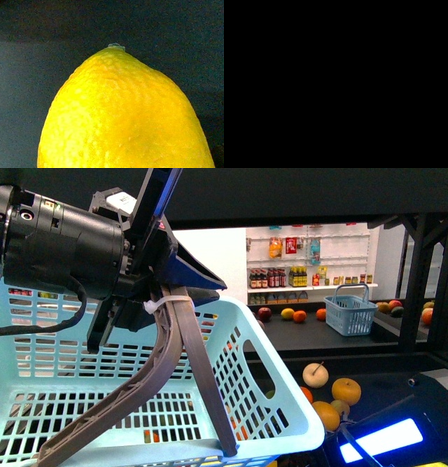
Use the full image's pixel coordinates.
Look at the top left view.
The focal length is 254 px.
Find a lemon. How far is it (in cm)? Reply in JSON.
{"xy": [127, 151], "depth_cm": 6.9}
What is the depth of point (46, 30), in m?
0.144
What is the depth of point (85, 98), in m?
0.074
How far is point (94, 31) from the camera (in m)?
0.138
